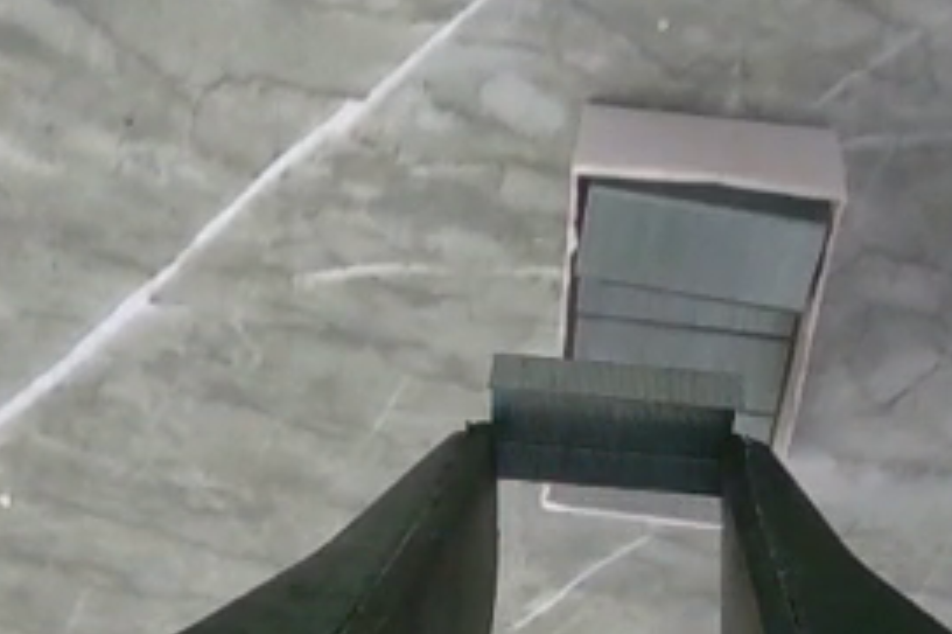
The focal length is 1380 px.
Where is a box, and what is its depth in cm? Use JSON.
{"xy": [701, 225], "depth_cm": 15.2}
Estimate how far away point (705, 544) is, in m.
0.202
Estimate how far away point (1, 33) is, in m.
0.155
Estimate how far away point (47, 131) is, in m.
0.163
